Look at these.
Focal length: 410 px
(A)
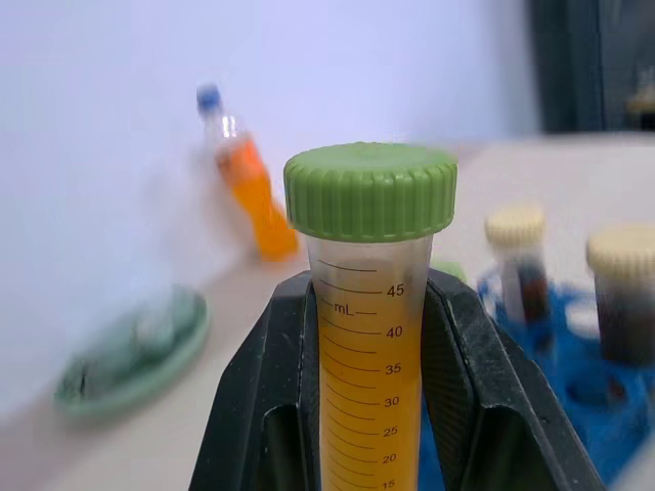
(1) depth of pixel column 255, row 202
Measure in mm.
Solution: 533
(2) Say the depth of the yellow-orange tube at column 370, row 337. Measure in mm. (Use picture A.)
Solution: 82
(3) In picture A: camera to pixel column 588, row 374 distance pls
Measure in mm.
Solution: 222
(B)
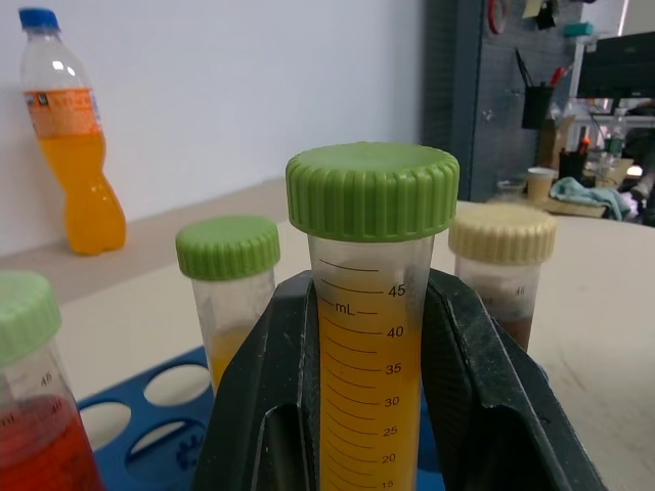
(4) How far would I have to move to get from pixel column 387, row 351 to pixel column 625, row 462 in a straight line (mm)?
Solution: 170
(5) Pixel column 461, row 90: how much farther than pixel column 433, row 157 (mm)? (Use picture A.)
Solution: 796
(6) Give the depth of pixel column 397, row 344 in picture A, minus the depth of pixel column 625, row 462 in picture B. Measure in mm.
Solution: -93
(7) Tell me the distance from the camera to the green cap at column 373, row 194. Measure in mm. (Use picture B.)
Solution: 67
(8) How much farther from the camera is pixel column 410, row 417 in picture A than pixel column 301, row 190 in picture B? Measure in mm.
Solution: 21
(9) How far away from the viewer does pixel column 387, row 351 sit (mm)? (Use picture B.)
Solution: 84
